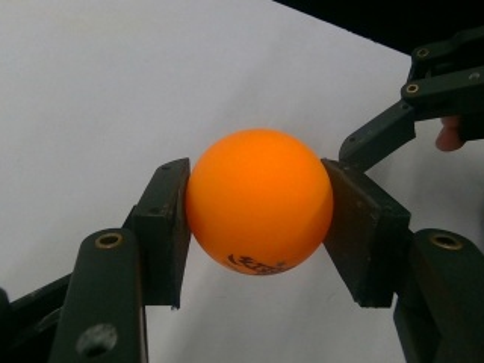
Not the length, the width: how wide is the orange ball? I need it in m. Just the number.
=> 0.034
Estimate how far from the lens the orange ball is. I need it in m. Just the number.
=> 0.068
